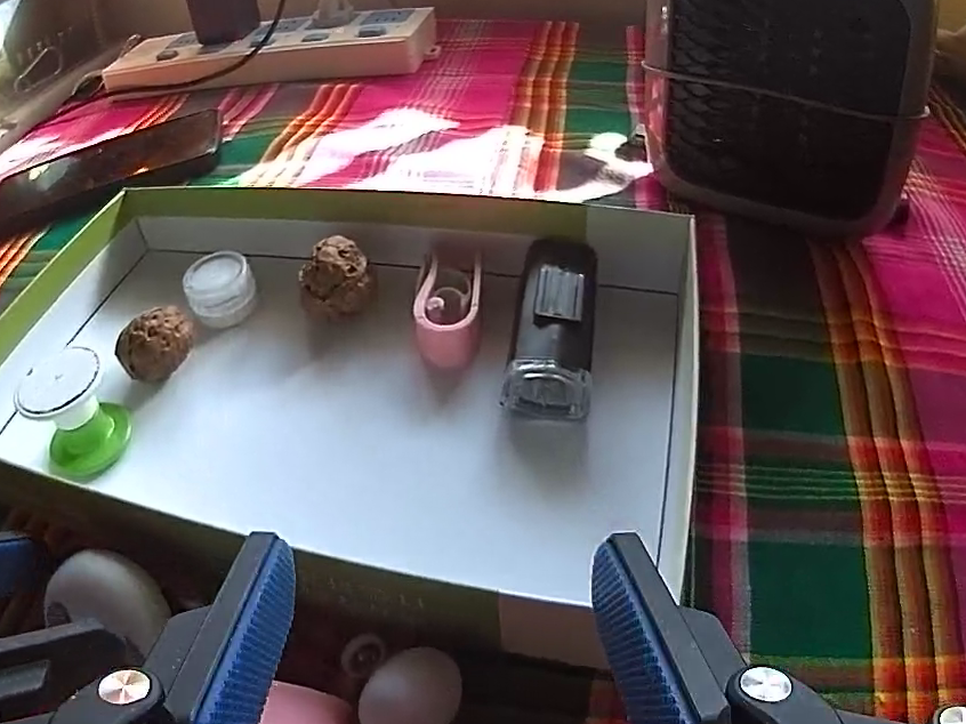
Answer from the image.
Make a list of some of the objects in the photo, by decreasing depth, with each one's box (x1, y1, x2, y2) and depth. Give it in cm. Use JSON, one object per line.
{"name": "white power strip", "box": [104, 8, 436, 92], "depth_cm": 41.7}
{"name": "small clear container", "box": [183, 251, 257, 330], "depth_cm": 25.3}
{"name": "walnut", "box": [299, 235, 376, 320], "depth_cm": 23.9}
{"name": "walnut", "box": [115, 306, 195, 384], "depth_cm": 23.2}
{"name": "green suction cup", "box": [49, 404, 131, 481], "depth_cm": 21.6}

